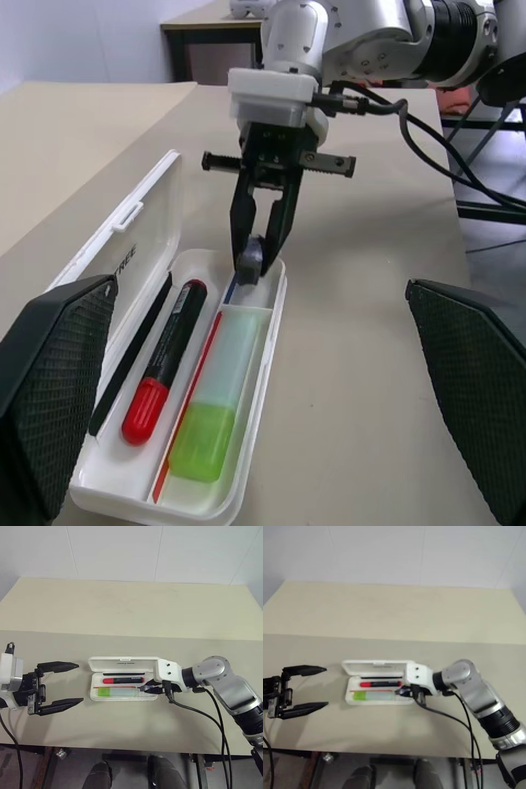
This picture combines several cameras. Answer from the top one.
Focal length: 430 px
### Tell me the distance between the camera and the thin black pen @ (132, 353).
0.257 m.

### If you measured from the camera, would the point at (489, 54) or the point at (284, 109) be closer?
The point at (284, 109).

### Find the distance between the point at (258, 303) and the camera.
0.299 m.

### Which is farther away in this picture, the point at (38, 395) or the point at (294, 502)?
The point at (294, 502).

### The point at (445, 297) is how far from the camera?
0.089 m.

